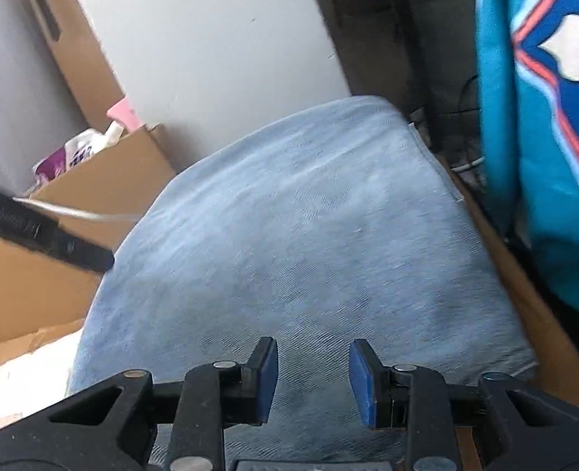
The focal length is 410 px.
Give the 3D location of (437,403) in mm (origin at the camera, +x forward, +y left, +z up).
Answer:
(74, -29, -33)

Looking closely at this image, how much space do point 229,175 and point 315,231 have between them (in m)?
0.122

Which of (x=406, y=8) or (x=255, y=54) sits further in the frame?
(x=406, y=8)

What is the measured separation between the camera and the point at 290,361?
17.1 cm

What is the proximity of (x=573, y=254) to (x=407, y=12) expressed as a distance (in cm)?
41.5

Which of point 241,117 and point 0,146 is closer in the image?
point 241,117

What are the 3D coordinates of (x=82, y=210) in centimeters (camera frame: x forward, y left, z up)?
(48.2, 26.4, 3.3)

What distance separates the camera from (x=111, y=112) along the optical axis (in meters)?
0.581

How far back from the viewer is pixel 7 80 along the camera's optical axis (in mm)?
614

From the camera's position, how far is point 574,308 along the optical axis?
0.237 meters

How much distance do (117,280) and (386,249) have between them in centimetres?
17.9

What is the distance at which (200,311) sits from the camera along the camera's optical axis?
0.212 metres

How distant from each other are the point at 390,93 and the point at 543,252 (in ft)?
1.613

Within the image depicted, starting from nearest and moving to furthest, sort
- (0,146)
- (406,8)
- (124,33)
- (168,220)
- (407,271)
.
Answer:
(407,271), (168,220), (124,33), (406,8), (0,146)

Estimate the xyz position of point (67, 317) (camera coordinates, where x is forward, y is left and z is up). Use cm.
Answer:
(60.1, 36.5, -13.0)

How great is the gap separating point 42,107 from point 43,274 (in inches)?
14.27

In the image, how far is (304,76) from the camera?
0.425 meters

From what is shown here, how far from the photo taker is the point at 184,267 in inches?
9.69

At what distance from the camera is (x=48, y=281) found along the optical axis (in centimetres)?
57.1

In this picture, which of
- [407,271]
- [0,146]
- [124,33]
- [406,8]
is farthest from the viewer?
[0,146]

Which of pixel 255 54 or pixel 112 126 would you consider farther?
pixel 112 126

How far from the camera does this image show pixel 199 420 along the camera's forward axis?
0.071 m

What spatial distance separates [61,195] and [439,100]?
0.538 meters
